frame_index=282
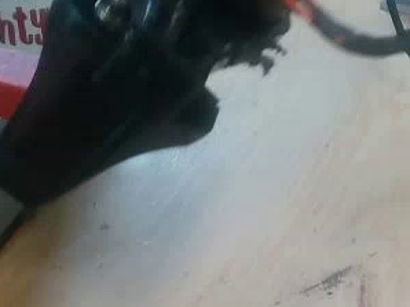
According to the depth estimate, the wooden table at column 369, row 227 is 45 cm from the camera.
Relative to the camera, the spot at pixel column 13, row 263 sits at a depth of 42 cm.
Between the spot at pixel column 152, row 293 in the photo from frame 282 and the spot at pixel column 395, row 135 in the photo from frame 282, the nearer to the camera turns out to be the spot at pixel column 152, row 293 in the photo from frame 282.
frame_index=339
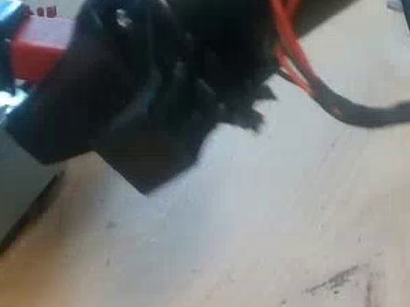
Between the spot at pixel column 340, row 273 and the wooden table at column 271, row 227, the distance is 5 cm.
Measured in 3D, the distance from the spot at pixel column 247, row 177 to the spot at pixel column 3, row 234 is 14 cm.
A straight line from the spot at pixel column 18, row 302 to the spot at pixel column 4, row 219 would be 4 cm long.
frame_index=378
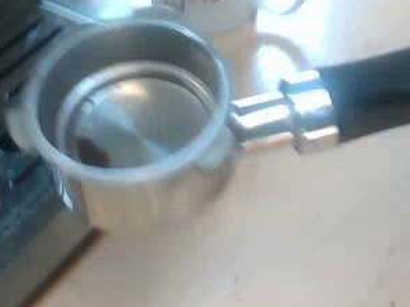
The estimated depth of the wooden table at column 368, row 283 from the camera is 45 cm.
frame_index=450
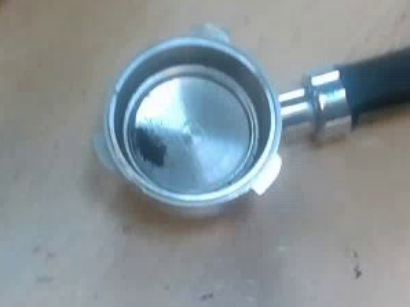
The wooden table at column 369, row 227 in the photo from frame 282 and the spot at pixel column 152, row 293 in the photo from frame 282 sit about 12 cm from each other.
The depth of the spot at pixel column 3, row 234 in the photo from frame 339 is 41 cm.
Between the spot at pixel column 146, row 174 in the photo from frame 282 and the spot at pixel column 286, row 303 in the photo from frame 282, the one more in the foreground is the spot at pixel column 286, row 303 in the photo from frame 282.
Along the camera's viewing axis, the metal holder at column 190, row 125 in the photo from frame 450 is 30 cm out.
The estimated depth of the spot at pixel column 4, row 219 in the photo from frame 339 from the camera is 41 cm.
